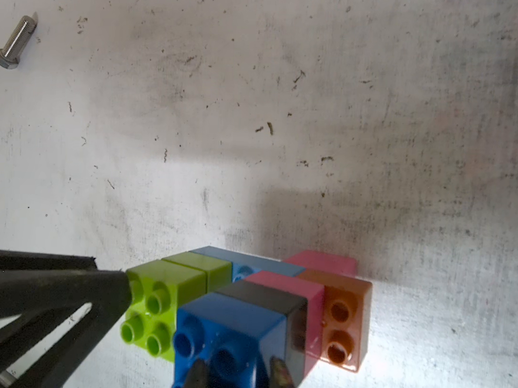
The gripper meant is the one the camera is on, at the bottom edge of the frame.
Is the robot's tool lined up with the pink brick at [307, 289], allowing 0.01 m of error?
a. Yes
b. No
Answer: b
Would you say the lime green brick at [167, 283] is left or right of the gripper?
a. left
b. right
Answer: a
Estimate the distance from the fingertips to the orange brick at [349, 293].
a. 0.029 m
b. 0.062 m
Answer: b
